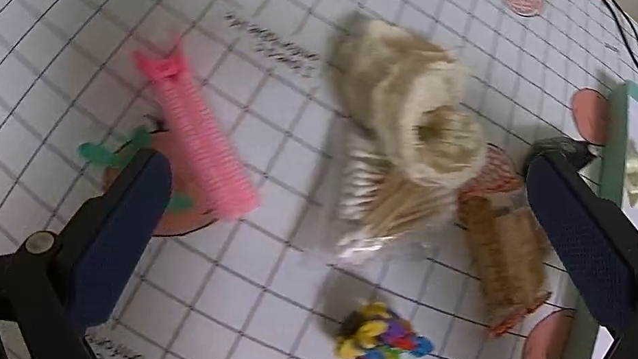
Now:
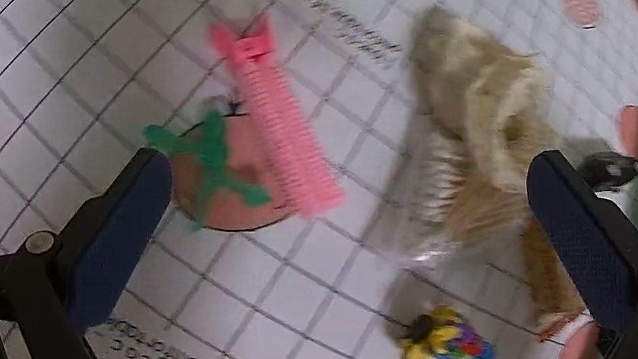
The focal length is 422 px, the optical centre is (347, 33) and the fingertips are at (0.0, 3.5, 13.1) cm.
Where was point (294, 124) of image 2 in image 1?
[208, 134]
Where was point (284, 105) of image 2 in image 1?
[198, 117]
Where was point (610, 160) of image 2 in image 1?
[558, 146]
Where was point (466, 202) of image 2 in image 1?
[388, 198]
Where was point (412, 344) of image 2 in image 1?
[344, 340]
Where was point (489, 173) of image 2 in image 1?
[404, 169]
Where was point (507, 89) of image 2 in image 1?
[411, 85]
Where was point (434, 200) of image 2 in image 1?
[353, 198]
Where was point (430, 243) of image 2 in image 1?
[350, 240]
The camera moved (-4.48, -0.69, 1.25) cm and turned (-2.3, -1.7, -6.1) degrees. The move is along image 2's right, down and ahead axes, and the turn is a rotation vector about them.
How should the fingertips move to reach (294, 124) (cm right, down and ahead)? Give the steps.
In image 1: (208, 134)
Lens distortion: too large to triangulate
Depth by eye ≈ 19.3 cm
Right of the camera = (x − centre x) × depth / focal length = (294 − 347) × 19.3 / 422 = -2.4 cm
Down from the camera = (y − centre y) × depth / focal length = (124 − 33) × 19.3 / 422 = 4.2 cm
From the fingertips = (right, down, depth) − fingertips = (-2.4, 4.2, 19.3) − (0.0, 3.5, 13.1) = (-2.4, 0.7, 6.2) cm
Between the fingers? no
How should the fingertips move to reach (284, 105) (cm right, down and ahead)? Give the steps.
In image 1: (198, 117)
Lens distortion: too large to triangulate
Depth by eye ≈ 19.6 cm
Right of the camera = (x − centre x) × depth / focal length = (284 − 347) × 19.6 / 422 = -2.9 cm
Down from the camera = (y − centre y) × depth / focal length = (105 − 33) × 19.6 / 422 = 3.3 cm
From the fingertips = (right, down, depth) − fingertips = (-2.9, 3.3, 19.6) − (0.0, 3.5, 13.1) = (-2.9, -0.2, 6.5) cm
Between the fingers? no
